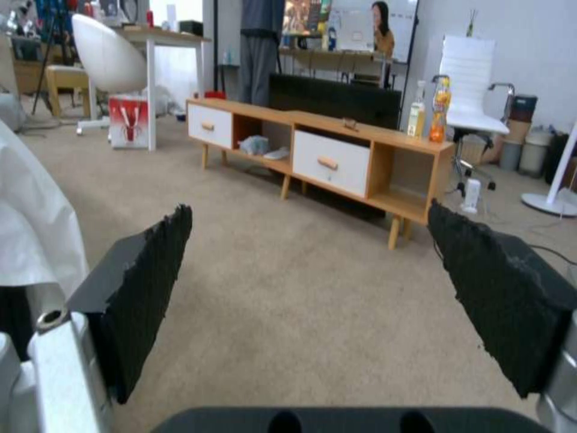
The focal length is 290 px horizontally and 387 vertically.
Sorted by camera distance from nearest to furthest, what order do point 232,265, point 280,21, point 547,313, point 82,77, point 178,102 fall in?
point 547,313, point 232,265, point 280,21, point 82,77, point 178,102

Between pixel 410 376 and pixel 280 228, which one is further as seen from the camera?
pixel 280 228

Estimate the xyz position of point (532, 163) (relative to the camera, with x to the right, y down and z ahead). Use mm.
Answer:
(2320, -373, 2784)

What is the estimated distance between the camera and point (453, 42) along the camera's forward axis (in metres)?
2.507

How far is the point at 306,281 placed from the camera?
1.100m

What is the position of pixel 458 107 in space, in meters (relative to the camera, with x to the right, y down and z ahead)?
(1.444, -0.689, 2.489)

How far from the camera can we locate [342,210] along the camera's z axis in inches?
66.89

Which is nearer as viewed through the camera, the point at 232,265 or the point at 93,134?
the point at 232,265

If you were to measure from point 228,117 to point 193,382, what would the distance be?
4.537 feet

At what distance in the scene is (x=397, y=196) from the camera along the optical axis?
57.17 inches

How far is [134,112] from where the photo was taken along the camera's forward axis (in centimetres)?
233.5

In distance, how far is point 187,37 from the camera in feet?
8.032

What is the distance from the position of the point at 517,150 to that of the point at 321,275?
2.849 m

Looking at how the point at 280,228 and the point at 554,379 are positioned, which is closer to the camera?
the point at 554,379

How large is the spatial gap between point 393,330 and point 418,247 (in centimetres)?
58.2

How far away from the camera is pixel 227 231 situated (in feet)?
4.511

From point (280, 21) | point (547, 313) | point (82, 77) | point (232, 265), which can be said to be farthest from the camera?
point (82, 77)

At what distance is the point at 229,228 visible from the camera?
4.592ft

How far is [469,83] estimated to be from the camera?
8.157 ft

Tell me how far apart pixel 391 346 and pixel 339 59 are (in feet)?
7.464

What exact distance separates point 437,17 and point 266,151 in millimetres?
3059

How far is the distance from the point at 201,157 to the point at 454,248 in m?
2.415

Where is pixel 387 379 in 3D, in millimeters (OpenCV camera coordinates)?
(257, 323, 762)
